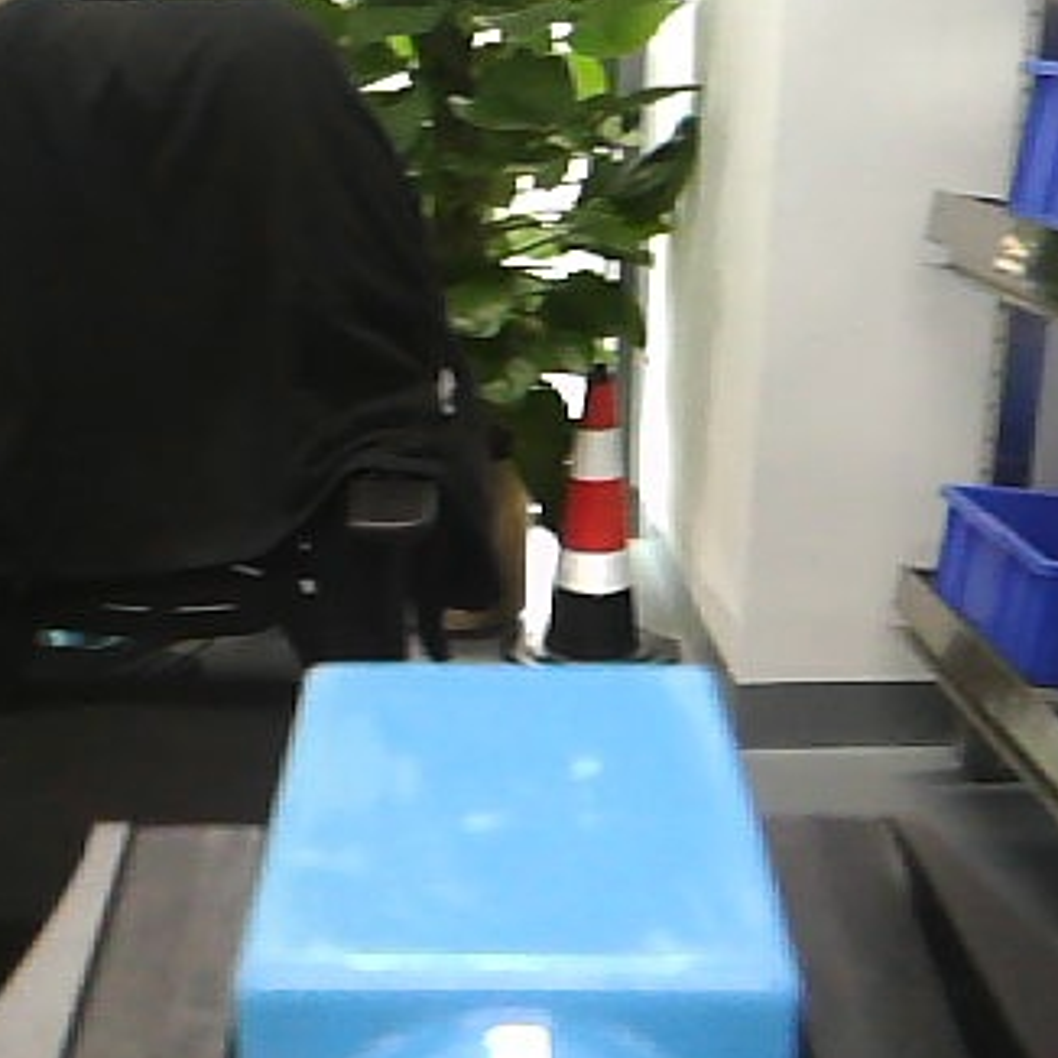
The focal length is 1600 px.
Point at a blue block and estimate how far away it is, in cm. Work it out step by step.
Pixel: (517, 981)
Endpoints: (235, 999), (799, 999)
Apparent size = 799 - 235 = 564 px
Real size ≈ 2.8 cm
Depth = focal length × real size / apparent size = 1600 × 2.8 / 564 = 7.9 cm
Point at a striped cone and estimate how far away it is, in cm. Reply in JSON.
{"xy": [598, 507], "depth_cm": 268.4}
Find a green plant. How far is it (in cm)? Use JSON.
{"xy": [501, 69], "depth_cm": 241.4}
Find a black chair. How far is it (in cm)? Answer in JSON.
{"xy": [147, 329], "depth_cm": 163.3}
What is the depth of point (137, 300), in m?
1.632
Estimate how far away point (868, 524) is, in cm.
236.0
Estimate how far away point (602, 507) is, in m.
2.685
